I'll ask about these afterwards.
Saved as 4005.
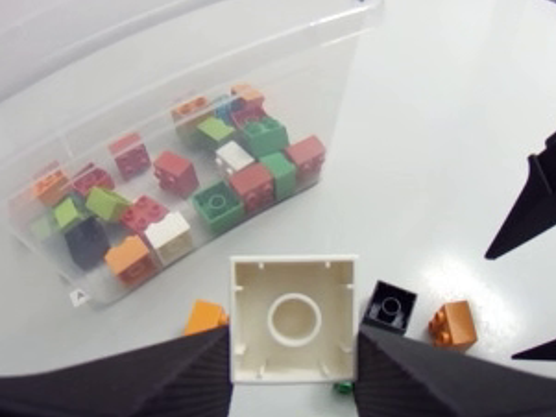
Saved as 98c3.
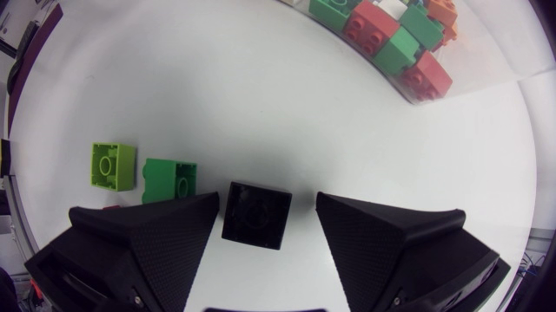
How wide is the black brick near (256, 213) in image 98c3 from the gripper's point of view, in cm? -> 3.1 centimetres.
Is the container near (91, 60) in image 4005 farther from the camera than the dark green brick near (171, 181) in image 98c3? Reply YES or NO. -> YES.
